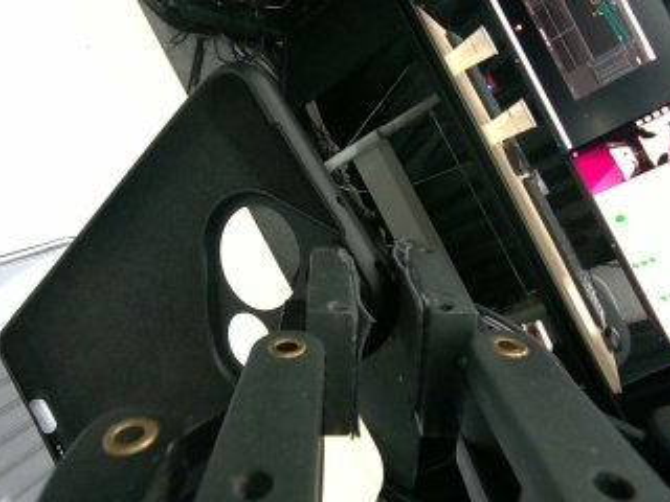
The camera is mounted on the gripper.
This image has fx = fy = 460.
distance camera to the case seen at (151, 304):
13 cm
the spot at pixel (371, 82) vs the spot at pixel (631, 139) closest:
The spot at pixel (631, 139)
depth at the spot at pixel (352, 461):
36 cm
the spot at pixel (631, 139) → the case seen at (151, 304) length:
144 cm
